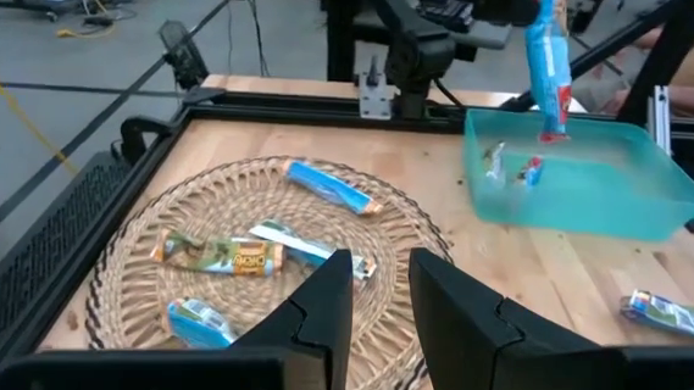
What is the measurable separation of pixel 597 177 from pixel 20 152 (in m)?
2.522

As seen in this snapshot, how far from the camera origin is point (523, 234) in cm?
48.9

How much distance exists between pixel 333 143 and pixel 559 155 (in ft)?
1.153

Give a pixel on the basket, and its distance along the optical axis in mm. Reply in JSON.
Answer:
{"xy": [131, 272], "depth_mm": 401}

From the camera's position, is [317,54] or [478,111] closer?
[478,111]

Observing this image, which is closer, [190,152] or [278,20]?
[190,152]

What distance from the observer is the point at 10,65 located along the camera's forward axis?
9.233 feet

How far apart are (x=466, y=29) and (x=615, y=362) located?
3.183 ft

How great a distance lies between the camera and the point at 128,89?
8.572 feet

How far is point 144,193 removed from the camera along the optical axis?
504 millimetres

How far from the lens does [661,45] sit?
57.5cm

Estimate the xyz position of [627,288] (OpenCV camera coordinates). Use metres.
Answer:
(0.306, 0.102, 0.433)

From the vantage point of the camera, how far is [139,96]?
2.553 meters

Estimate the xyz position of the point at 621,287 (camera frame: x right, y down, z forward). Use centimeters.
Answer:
(29.9, 10.0, 43.2)

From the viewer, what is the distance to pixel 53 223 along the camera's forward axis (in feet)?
1.942

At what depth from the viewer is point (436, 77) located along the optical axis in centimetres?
61.8

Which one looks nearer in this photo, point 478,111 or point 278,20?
point 478,111

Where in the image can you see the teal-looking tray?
[631, 188]

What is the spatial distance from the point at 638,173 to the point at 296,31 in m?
3.294
